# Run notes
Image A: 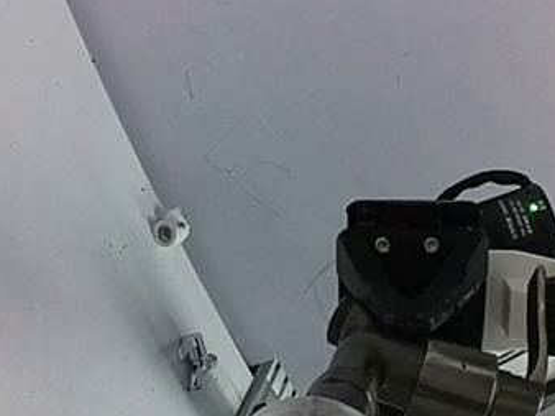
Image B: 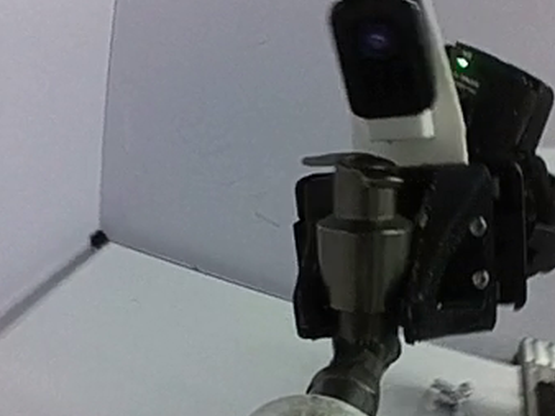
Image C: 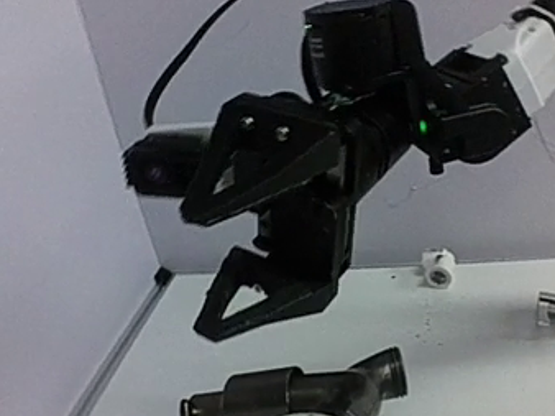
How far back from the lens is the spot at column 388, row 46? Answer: 330 mm
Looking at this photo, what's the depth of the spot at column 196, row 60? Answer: 783 mm
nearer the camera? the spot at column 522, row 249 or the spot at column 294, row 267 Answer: The spot at column 294, row 267
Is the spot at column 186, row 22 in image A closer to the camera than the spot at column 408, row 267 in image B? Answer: Nope
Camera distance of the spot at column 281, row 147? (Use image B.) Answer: 823 mm
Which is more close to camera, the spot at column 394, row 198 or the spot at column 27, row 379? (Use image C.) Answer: The spot at column 27, row 379
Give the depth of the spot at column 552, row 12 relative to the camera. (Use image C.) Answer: 357 mm
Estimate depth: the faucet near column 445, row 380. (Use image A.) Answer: 212 mm
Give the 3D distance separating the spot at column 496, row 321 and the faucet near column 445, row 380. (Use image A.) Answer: 50 mm
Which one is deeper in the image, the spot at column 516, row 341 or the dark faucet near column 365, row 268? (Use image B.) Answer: The spot at column 516, row 341
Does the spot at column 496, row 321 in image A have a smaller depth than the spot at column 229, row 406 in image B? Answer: Yep
